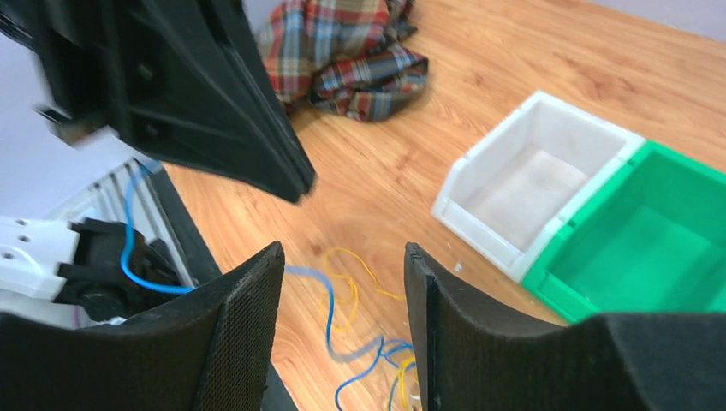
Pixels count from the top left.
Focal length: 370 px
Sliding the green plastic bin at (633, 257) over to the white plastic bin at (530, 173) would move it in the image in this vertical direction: up.
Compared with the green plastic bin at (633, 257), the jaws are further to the left in the image.
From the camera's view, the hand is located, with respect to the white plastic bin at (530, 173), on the left.
